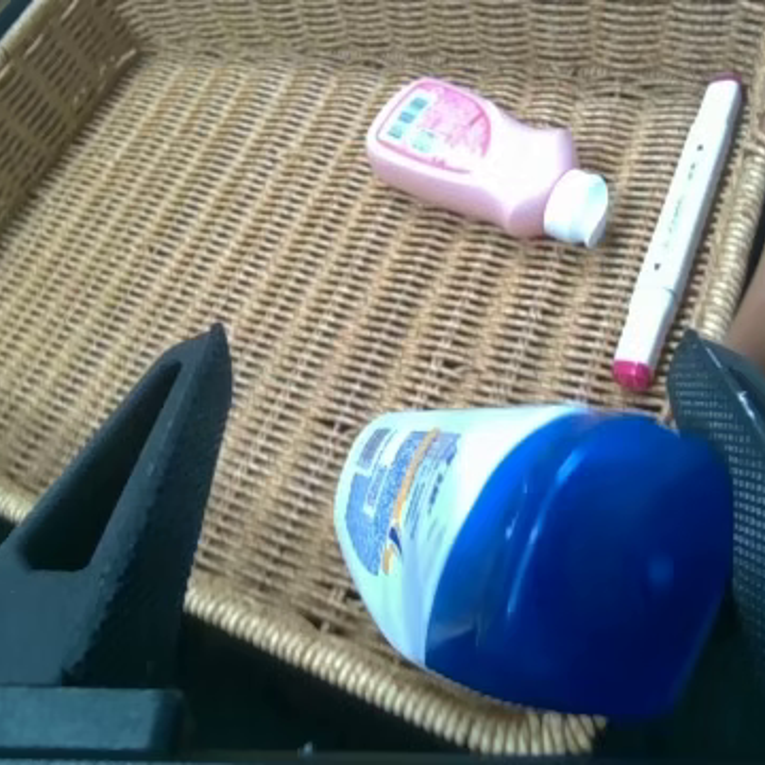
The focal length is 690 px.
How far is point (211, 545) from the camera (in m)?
0.277
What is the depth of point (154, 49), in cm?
44.3
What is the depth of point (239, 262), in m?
0.346
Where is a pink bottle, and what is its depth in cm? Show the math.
Pixel: (479, 173)
Opposite edges: (471, 216), (511, 117)
Size in the image = sqrt((511 - 471)^2 + (216 - 117)^2) = 107 px
Physical size ≈ 4.3 cm
Distance = focal length * physical size / size in the image = 690 * 4.3 / 107 = 27.7 cm
